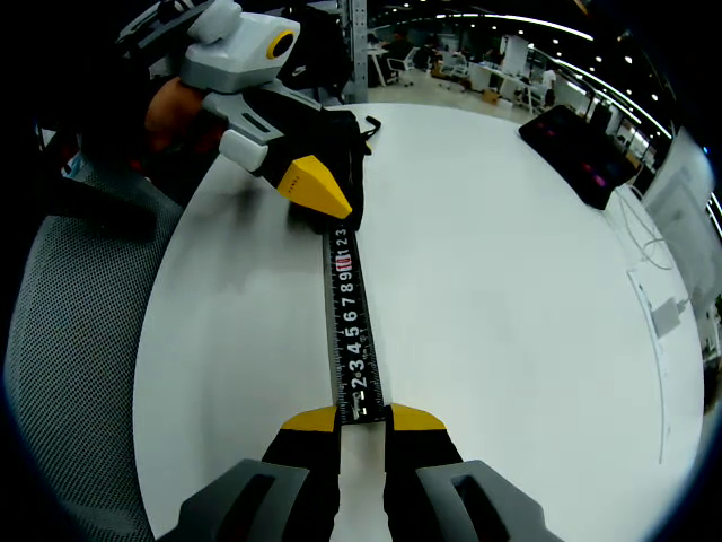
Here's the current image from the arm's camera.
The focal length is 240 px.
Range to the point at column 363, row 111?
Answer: about 36.1 cm
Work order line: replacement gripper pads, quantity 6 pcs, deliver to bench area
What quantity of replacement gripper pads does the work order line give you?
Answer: The work order line gives a quantity of 6 pcs.
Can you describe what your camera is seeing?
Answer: Over a white table in an office-like space, a gripper with yellow tips is at the end of a black numbered tape, with another yellow-tipped gripping device at the far end.
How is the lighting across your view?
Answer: The tabletop is brightly lit, while the edges of the view and parts of the background are very dark.
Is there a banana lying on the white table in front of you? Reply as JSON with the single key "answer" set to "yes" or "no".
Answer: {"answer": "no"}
